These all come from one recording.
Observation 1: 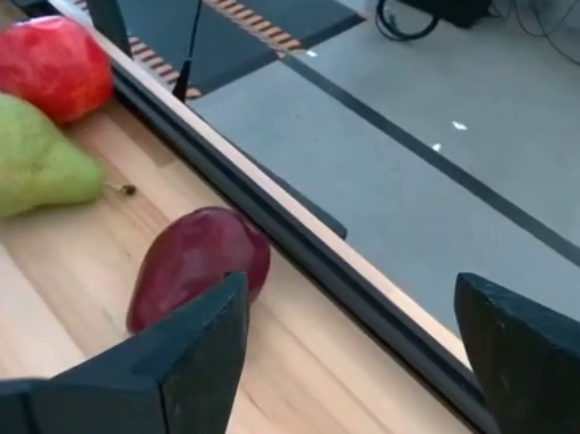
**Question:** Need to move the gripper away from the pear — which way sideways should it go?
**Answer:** right

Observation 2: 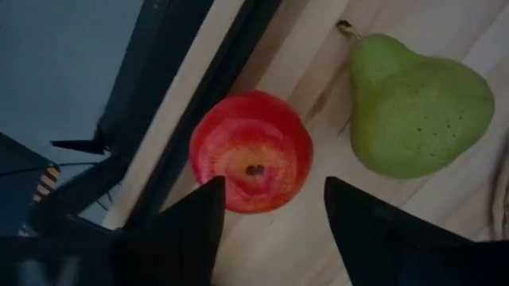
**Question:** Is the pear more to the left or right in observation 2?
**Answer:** right

